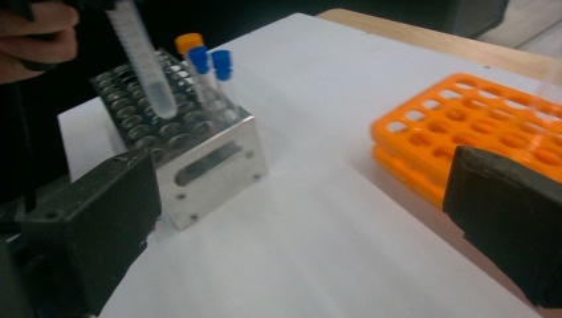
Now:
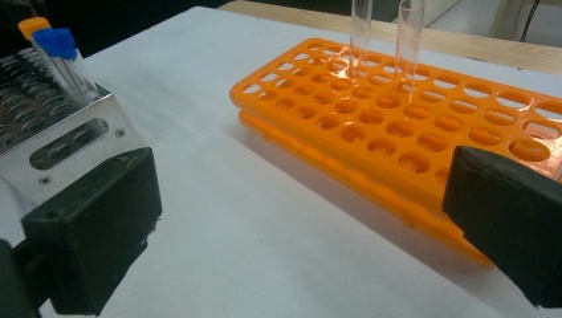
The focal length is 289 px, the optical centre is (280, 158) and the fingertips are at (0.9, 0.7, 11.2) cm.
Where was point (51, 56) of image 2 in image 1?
[200, 73]
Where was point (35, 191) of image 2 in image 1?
[172, 206]
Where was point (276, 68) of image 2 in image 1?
[420, 104]
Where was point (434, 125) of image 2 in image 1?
out of view
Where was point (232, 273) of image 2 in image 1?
out of view
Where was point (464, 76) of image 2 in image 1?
out of view
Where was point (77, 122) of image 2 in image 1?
[219, 143]
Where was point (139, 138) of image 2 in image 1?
[264, 160]
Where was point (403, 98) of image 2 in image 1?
out of view
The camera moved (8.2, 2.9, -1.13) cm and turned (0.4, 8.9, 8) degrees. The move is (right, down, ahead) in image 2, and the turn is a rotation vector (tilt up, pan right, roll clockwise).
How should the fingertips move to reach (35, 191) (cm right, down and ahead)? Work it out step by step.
Same point in image 1: (172, 206)
Lens distortion: small
Without the rotation = (172, 206) rotated by (-0.4, -8.9, -8) degrees = (126, 231)
Shift in x = 126 − 35 = 91 px
Pixels from centre = 126 − 280 = -154 px
Depth = (focal length × move right − pixels from centre × move ahead) ÷ shift = (289 × 8.2 − (-154) × (-1.13)) ÷ 91 = (2369.8 − 174.02) ÷ 91 = 2195.78 ÷ 91 = 24.1 cm
Right of the camera ≈ -20.7 cm
Down from the camera ≈ 2.8 cm
Offset = (right, down, depth) − fingertips = (-20.7, 2.8, 24.1) − (0.9, 0.7, 11.2) = (-21.6, 2.1, 12.9) cm
Would closing now pinch that exact spot? no
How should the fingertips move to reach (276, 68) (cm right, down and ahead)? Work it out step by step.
Same point in image 1: (420, 104)
Lens distortion: small
Without the rotation = (420, 104) rotated by (-0.4, -8.9, -8) degrees = (360, 94)
Shift in x = 360 − 276 = 84 px
Pixels from centre = 360 − 280 = 80 px
Depth = (focal length × move right − pixels from centre × move ahead) ÷ shift = (289 × 8.2 − 80 × (-1.13)) ÷ 84 = (2369.8 − (-90.4)) ÷ 84 = 2460.2 ÷ 84 = 29.3 cm
Right of the camera = (x − centre x) × depth ÷ focal length = (276 − 280) × 29.3 ÷ 289 = -0.4 cm
Down from the camera = (y − centre y) × depth ÷ focal length = (68 − 158) × 29.3 ÷ 289 = -9.1 cm
Offset = (right, down, depth) − fingertips = (-0.4, -9.1, 29.3) − (0.9, 0.7, 11.2) = (-1.3, -9.8, 18.1) cm
Would closing now pinch that exact spot? no
